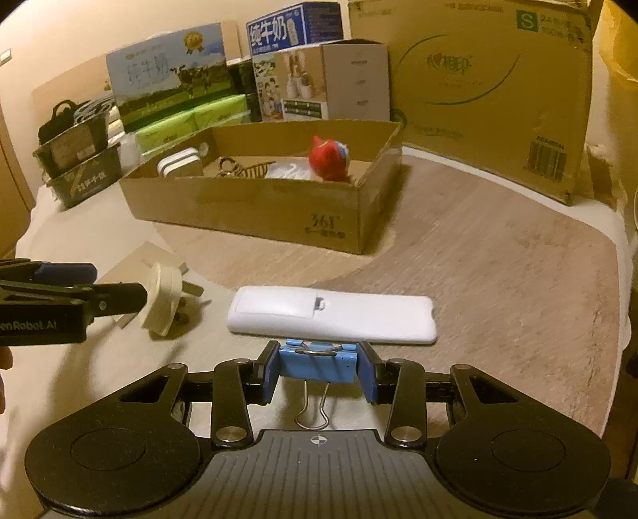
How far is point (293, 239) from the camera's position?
10.66 inches

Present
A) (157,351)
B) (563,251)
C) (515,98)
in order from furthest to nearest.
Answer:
(515,98)
(563,251)
(157,351)

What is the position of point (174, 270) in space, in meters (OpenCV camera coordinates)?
(-0.107, -0.005, 0.203)

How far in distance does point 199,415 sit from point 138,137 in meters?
0.547

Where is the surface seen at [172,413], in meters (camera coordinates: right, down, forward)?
(-0.037, 0.034, 0.063)

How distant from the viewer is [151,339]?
20.5 cm

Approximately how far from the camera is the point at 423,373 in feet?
0.276

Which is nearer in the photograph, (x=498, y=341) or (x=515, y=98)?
(x=498, y=341)

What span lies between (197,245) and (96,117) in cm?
48.5

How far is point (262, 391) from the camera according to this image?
9.1cm

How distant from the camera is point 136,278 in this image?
0.818 ft

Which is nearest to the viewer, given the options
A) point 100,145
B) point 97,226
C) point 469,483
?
point 469,483

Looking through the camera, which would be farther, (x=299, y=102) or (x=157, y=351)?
(x=299, y=102)

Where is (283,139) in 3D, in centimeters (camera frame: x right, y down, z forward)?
(-5.6, -21.3, 42.8)

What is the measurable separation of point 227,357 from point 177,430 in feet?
0.460

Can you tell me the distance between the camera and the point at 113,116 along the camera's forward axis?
865 millimetres

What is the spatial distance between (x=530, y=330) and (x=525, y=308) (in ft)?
0.071

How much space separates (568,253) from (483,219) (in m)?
0.104

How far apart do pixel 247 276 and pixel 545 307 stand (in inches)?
9.77

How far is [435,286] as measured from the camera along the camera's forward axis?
0.220 meters

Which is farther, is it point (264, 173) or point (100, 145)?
point (100, 145)

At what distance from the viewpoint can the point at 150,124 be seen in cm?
49.6

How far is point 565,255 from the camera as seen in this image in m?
0.223
